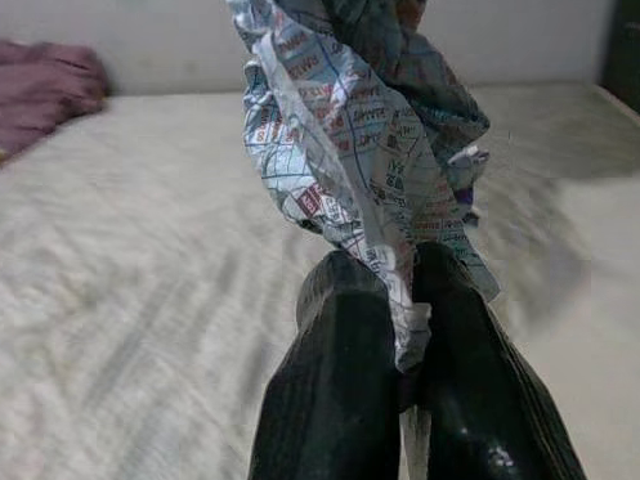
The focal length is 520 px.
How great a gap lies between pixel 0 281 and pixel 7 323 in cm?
10.1

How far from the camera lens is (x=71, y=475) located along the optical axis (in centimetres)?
43.6

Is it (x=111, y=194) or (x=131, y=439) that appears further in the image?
(x=111, y=194)

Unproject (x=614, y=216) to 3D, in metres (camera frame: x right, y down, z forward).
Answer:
(0.271, -0.021, 0.469)

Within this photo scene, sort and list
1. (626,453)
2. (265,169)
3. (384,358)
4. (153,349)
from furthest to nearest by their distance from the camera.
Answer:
(153,349)
(626,453)
(265,169)
(384,358)

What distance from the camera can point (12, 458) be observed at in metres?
0.458

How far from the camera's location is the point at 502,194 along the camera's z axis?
2.571ft

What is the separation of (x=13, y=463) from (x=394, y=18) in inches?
19.77

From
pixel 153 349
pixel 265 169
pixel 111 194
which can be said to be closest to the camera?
pixel 265 169

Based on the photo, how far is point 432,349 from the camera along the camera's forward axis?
0.063 metres

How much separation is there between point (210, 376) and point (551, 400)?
1.595 ft

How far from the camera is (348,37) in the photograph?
0.299 feet

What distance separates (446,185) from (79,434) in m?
0.476

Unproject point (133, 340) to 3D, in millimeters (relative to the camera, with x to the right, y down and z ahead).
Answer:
(-199, 108, 572)

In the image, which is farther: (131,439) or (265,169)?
(131,439)

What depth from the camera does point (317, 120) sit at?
7.6 cm

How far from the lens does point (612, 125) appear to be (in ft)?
3.175

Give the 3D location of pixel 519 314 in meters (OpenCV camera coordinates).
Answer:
(0.216, 0.081, 0.557)

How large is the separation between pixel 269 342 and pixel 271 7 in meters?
0.493

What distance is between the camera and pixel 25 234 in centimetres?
79.6

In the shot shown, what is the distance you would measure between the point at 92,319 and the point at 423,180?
0.594m

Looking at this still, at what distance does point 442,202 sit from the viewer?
0.327 ft

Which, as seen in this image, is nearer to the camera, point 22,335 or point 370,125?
point 370,125
